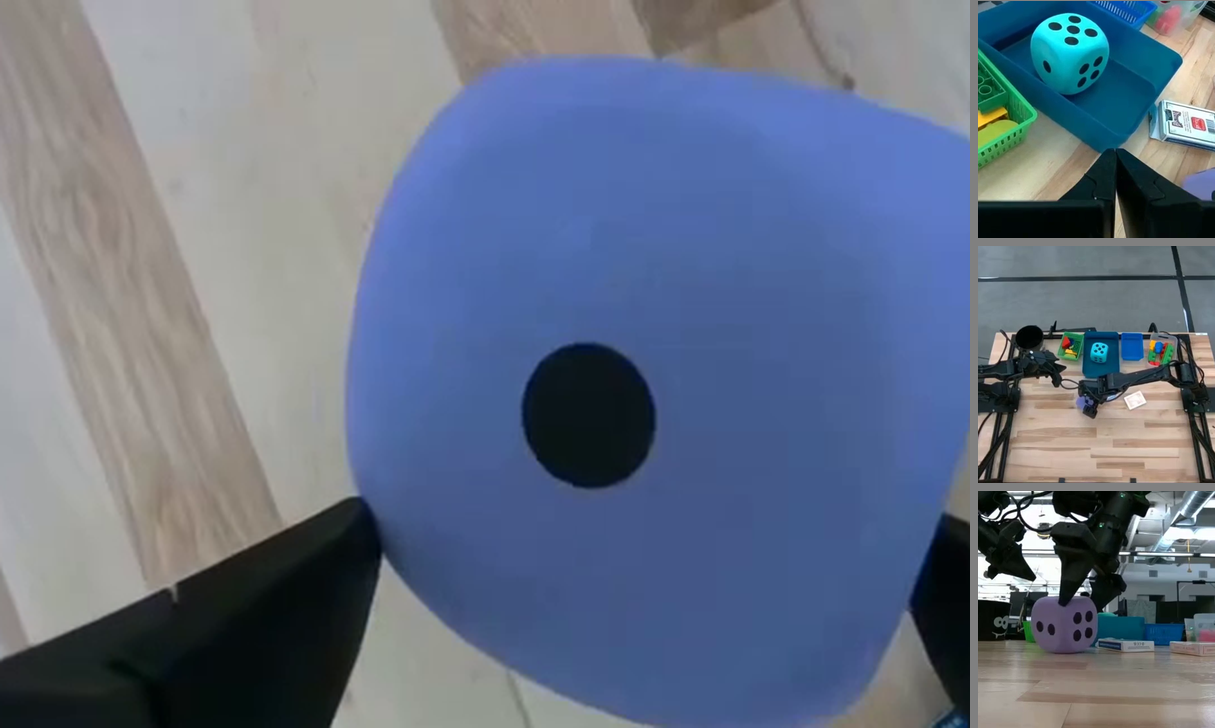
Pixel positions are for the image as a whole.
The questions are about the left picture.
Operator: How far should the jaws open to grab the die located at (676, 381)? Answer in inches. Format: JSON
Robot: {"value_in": 3.0}
